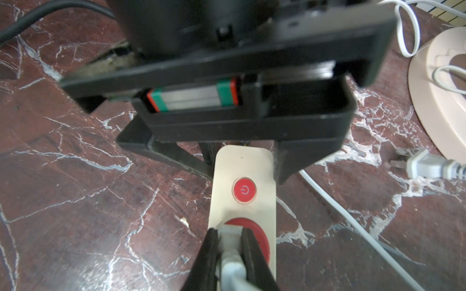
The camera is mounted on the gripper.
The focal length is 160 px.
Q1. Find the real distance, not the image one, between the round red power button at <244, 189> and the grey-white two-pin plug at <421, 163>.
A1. 16.4 cm

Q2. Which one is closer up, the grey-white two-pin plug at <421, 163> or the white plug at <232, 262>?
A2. the white plug

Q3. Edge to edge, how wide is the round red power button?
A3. 1.6 cm

